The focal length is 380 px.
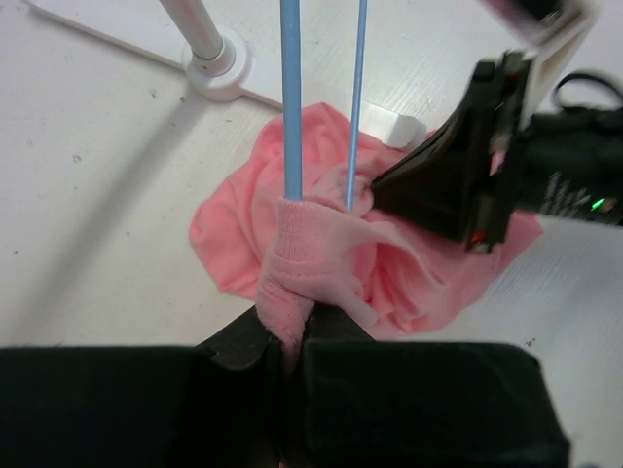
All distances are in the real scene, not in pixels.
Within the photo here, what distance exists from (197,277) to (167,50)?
0.652 feet

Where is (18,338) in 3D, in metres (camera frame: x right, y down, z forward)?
(-0.256, 0.086, 0.326)

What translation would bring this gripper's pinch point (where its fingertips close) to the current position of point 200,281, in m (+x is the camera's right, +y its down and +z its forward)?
(-0.092, 0.020, 0.177)

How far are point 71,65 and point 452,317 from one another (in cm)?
39.9

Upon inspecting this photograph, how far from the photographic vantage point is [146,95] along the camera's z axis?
0.338 metres

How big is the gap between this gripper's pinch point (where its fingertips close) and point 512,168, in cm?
11.6

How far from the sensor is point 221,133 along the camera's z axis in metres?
0.335

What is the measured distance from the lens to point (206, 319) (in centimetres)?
32.5

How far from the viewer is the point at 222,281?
12.70 inches

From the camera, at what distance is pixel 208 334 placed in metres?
0.324

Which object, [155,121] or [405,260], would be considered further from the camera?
[155,121]

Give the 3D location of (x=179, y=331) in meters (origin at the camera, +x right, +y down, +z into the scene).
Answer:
(-0.115, 0.079, 0.324)

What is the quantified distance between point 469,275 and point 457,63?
19.1 centimetres

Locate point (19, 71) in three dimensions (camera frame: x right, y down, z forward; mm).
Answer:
(-268, -152, 342)

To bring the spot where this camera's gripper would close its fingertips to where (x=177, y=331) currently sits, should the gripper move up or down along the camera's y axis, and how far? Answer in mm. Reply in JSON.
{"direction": "down", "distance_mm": 62}

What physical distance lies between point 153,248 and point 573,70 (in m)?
0.402

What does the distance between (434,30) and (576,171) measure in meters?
0.221

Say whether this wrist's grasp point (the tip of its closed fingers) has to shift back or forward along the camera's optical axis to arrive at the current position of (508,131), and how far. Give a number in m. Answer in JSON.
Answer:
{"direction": "forward", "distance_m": 0.028}

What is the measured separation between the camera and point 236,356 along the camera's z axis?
0.070 metres

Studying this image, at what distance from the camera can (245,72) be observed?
31.4 centimetres

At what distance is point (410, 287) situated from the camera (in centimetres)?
25.3

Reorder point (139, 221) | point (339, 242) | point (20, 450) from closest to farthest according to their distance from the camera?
point (20, 450)
point (339, 242)
point (139, 221)

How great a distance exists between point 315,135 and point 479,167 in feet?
0.474

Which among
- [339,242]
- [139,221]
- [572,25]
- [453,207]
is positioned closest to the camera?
[339,242]

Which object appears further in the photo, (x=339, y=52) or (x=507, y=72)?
(x=339, y=52)

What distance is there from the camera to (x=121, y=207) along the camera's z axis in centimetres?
33.2

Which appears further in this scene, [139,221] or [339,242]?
[139,221]
